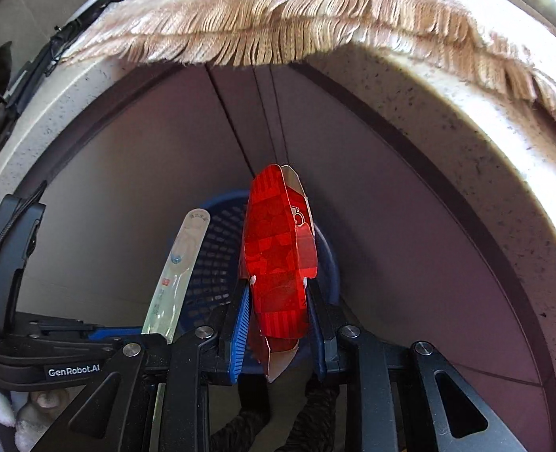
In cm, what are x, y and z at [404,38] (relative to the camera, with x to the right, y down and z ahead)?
(5.2, -7.7, 6.8)

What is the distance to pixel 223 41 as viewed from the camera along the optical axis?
11.3 cm

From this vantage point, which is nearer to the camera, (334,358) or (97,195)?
(334,358)

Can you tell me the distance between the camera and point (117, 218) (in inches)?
10.72

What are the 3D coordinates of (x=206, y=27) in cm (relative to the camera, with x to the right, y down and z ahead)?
(-4.5, -12.6, 11.2)

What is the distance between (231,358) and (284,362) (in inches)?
2.18

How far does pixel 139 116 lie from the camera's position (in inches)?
7.98

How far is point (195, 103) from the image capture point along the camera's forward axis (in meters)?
0.228

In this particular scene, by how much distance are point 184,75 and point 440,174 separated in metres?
0.234

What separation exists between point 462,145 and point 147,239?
0.377 m

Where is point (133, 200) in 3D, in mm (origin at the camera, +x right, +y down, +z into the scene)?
(-184, -32, 271)

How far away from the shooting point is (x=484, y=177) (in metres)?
0.061

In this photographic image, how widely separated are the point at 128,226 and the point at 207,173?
0.134 m

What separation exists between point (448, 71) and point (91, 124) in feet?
0.914

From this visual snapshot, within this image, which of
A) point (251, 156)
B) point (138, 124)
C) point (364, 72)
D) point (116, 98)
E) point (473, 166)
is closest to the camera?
point (473, 166)

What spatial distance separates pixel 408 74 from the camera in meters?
0.066

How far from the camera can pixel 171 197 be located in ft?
1.006

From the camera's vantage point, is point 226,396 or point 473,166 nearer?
point 473,166

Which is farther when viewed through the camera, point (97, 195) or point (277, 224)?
point (97, 195)

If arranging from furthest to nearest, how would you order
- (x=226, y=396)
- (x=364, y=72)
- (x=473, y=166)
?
(x=226, y=396) → (x=364, y=72) → (x=473, y=166)

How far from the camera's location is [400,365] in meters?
0.064

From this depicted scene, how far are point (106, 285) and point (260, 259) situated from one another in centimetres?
37.4

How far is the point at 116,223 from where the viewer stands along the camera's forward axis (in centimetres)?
27.6
